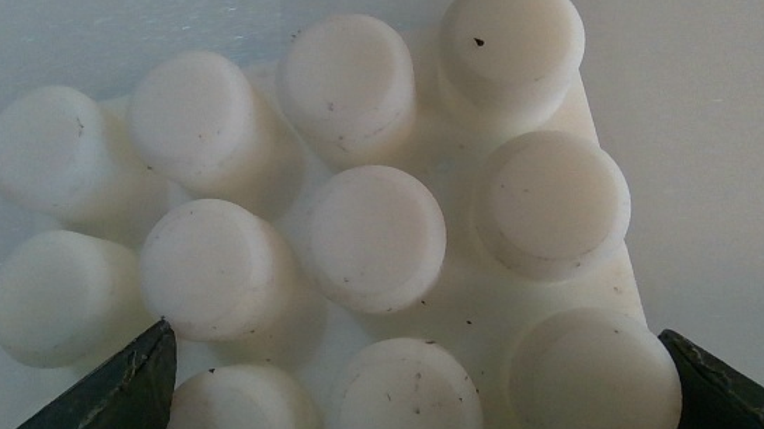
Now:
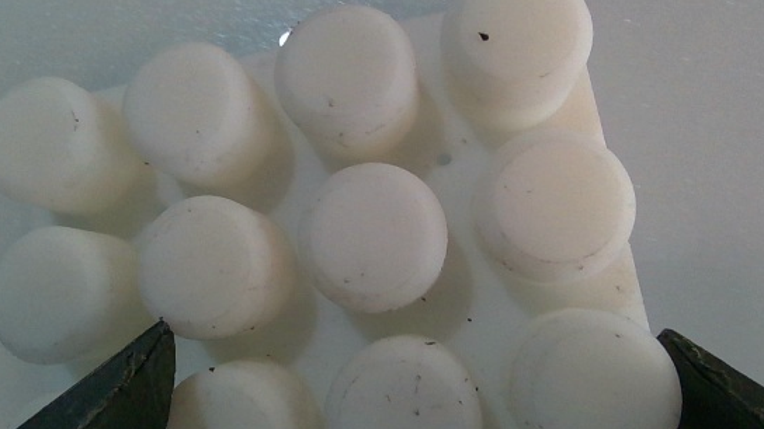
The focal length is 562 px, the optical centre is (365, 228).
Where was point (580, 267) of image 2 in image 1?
moved
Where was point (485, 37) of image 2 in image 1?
moved
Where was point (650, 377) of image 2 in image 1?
moved
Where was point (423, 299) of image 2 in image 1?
moved
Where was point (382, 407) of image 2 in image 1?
moved
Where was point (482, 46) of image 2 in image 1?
moved
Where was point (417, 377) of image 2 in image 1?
moved
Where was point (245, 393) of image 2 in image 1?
moved
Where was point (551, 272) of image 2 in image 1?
moved
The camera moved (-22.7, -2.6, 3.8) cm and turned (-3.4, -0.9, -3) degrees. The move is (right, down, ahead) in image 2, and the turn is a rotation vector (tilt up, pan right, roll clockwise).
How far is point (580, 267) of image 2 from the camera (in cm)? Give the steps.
Match in image 1: it moved, so can't triangulate
Depth ≈ 8.9 cm
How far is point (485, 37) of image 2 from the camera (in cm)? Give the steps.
Match in image 1: it moved, so can't triangulate
Depth ≈ 9.5 cm
